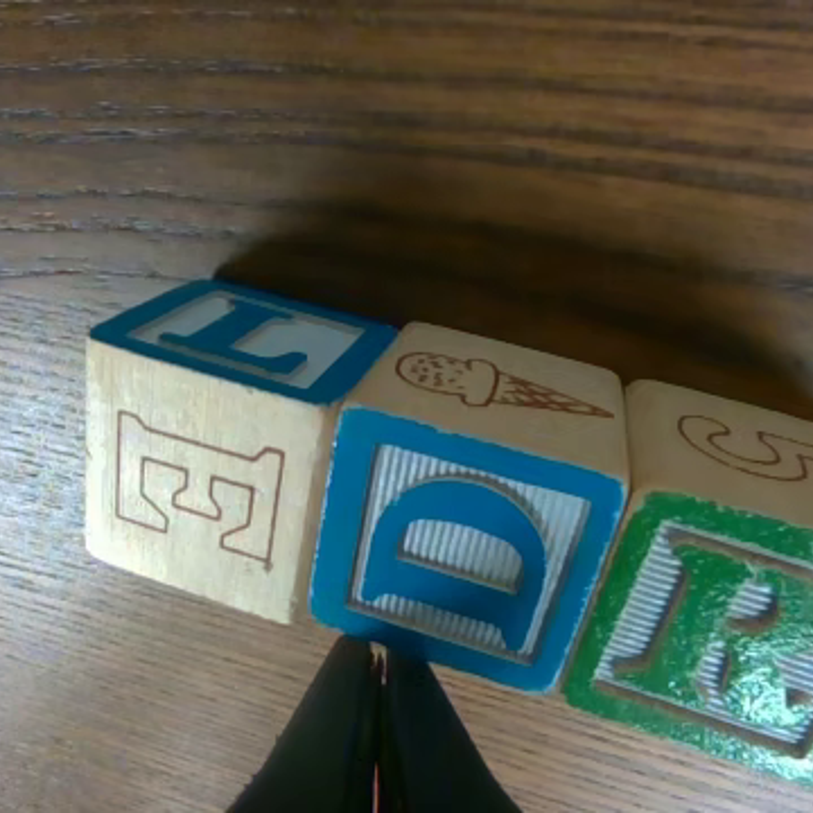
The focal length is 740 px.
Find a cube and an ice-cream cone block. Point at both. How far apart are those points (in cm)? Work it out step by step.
Cube: at (777, 595), depth ≈ 7.0 cm
Ice-cream cone block: at (466, 380), depth ≈ 8.4 cm
Difference in the image plane ≈ 3.5 cm
Depth difference = 8.4 - 7.0 = 1.4 cm
Straight-line distance = √(difference in the image plane² + depth difference²) = √(3.5² + 1.4²) = 3.8 cm
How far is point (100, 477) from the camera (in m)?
0.087
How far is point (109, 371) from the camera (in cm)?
8.1
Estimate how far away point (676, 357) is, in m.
0.094
